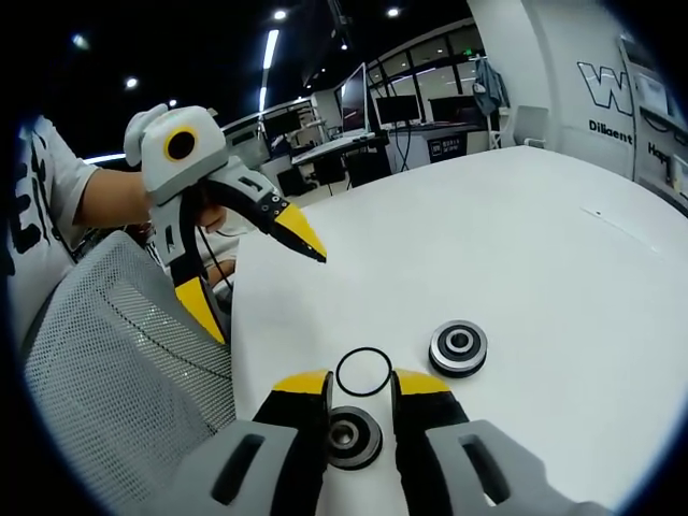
Find the distance between the surface at (231, 109) and the surface at (198, 181).
16.7ft
Need to know if the surface at (299, 177) is further from the camera than the surface at (501, 404). Yes or no?
yes
Could you tell me how far apart the surface at (317, 174) and the surface at (438, 149) really are?
6.9ft
From the camera, how far is the surface at (231, 109)?
11.1ft
Please estimate how far the surface at (501, 404) lies from the surface at (346, 270).
0.7ft
Judging by depth only, is the surface at (346, 270) nearer to the viewer than the surface at (317, 174)? Yes or no?
yes
Tell me if the surface at (438, 149) is nearer to the camera than 3ft. Yes or no?
no
Estimate the distance between the camera and the surface at (198, 181).
0.5ft
